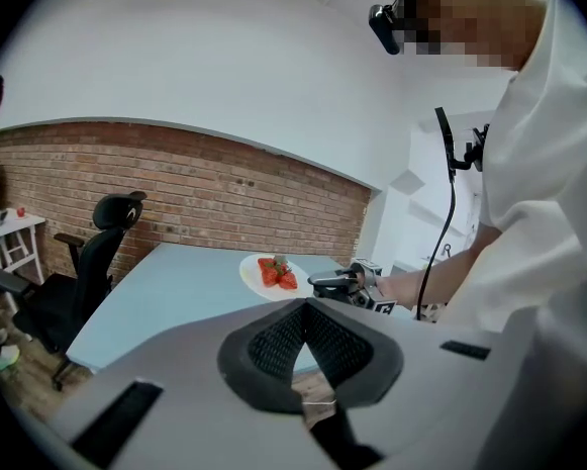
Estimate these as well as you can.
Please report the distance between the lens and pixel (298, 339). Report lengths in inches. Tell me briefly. Pixel (298, 339) is at a depth of 3.9 in.
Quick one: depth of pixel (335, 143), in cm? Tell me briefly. Pixel (335, 143) has a depth from the camera of 90.5 cm.
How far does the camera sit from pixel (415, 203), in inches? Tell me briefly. Pixel (415, 203) is at a depth of 57.5 in.
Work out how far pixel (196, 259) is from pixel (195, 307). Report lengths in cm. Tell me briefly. The vector from pixel (196, 259) to pixel (195, 307) has a length of 36.7 cm.
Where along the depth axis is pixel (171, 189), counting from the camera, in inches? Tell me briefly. Along the camera's viewing axis, pixel (171, 189) is 29.4 in out.
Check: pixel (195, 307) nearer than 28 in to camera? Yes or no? yes
